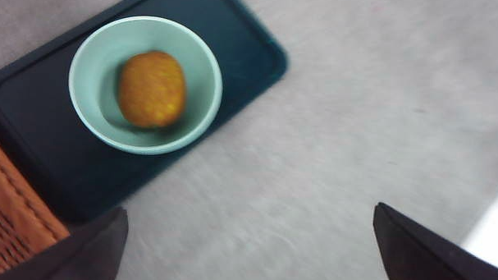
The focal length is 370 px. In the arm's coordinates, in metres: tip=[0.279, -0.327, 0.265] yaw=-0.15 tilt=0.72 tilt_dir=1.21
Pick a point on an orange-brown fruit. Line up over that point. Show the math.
Orange-brown fruit: pixel (152, 89)
Spot straight below the gripper: (208, 245)
Error right in the image ~ -0.057 m
Error up in the image ~ 0.128 m
Image right, in the arm's axes = (cos(yaw), sin(yaw)) = (cos(-0.15), sin(-0.15)) = (0.989, -0.149)
Image up, in the arm's axes = (-sin(yaw), cos(yaw)) = (0.149, 0.989)
Move = error right * image right + error up * image up = -0.057 * (0.989, -0.149) + 0.128 * (0.149, 0.989) = (-0.037, 0.135) m
Target = tip + move = (0.279, -0.327) + (-0.037, 0.135) = (0.242, -0.192) m
Distance to move = sqrt((-0.037)**2 + 0.135**2) = 0.140 m
Lined up to begin with (within 0.02 m)? 0.140 >= 0.02, so no
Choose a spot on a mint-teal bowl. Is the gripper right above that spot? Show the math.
Mint-teal bowl: pixel (201, 64)
Spot straight below the gripper: (208, 245)
Error right in the image ~ -0.015 m
Error up in the image ~ 0.158 m
Image right, in the arm's axes = (cos(yaw), sin(yaw)) = (cos(-0.15), sin(-0.15)) = (0.989, -0.149)
Image up, in the arm's axes = (-sin(yaw), cos(yaw)) = (0.149, 0.989)
Move = error right * image right + error up * image up = -0.015 * (0.989, -0.149) + 0.158 * (0.149, 0.989) = (0.009, 0.158) m
Target = tip + move = (0.279, -0.327) + (0.009, 0.158) = (0.288, -0.169) m
Distance to move = sqrt(0.009**2 + 0.158**2) = 0.158 m
Lined up (within 0.02 m)? 0.158 >= 0.02, so no
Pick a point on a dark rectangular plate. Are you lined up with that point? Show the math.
Dark rectangular plate: pixel (239, 43)
Spot straight below the gripper: (208, 245)
Error right in the image ~ 0.026 m
Error up in the image ~ 0.209 m
Image right, in the arm's axes = (cos(yaw), sin(yaw)) = (cos(-0.15), sin(-0.15)) = (0.989, -0.149)
Image up, in the arm's axes = (-sin(yaw), cos(yaw)) = (0.149, 0.989)
Move = error right * image right + error up * image up = 0.026 * (0.989, -0.149) + 0.209 * (0.149, 0.989) = (0.057, 0.203) m
Target = tip + move = (0.279, -0.327) + (0.057, 0.203) = (0.336, -0.124) m
Distance to move = sqrt(0.057**2 + 0.203**2) = 0.211 m
Lined up (within 0.02 m)? 0.211 >= 0.02, so no
